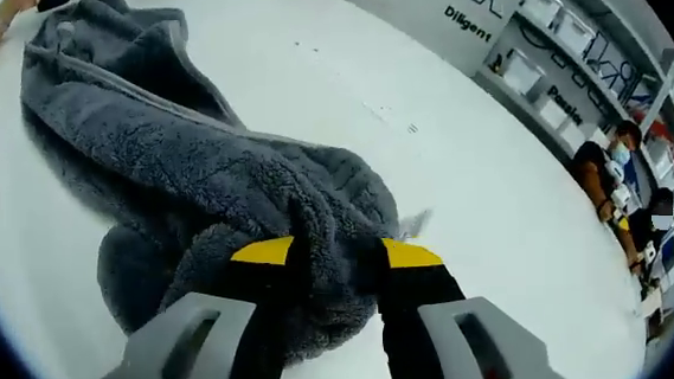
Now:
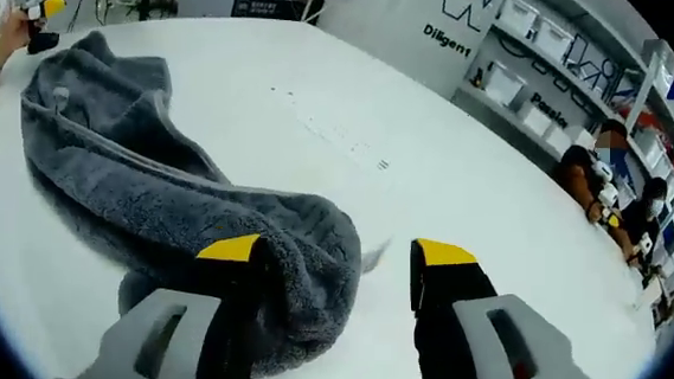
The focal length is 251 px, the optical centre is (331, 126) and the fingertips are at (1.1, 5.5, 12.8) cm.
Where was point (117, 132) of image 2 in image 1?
[124, 62]
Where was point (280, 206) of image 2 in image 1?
[304, 158]
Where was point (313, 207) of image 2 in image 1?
[342, 162]
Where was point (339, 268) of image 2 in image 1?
[375, 232]
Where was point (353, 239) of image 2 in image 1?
[388, 200]
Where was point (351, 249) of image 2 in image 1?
[387, 210]
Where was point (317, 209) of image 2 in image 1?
[347, 164]
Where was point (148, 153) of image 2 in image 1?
[157, 90]
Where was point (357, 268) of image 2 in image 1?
[395, 233]
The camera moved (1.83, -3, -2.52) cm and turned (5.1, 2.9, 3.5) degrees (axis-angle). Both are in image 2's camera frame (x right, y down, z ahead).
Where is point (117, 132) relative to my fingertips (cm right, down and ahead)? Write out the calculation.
Match in image 1: (124, 62)
Lens distortion: too large to triangulate
Depth by eye: about 16.6 cm
Right of the camera: about -19.4 cm
Down from the camera: about 0.5 cm
From the fingertips = (right, down, depth) - fingertips = (-19.4, 0.5, 16.6) - (1.1, 5.5, 12.8) = (-20.5, -5.0, 3.8) cm
Between the fingers? no
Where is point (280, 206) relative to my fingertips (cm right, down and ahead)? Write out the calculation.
Match in image 1: (304, 158)
Lens distortion: too large to triangulate
Depth by eye: about 21.7 cm
Right of the camera: about -4.7 cm
Down from the camera: about 7.3 cm
From the fingertips = (right, down, depth) - fingertips = (-4.7, 7.3, 21.7) - (1.1, 5.5, 12.8) = (-5.8, 1.8, 8.9) cm
Between the fingers? no
